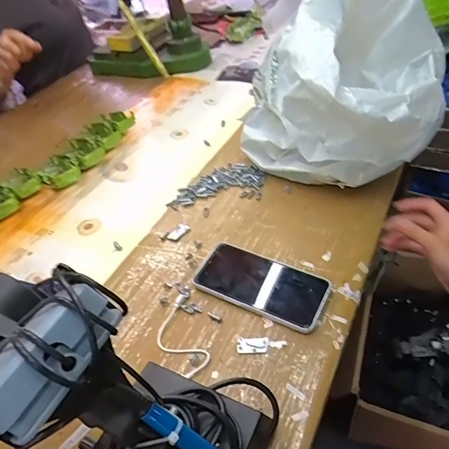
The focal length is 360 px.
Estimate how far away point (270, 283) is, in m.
0.457
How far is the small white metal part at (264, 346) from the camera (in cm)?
41.6
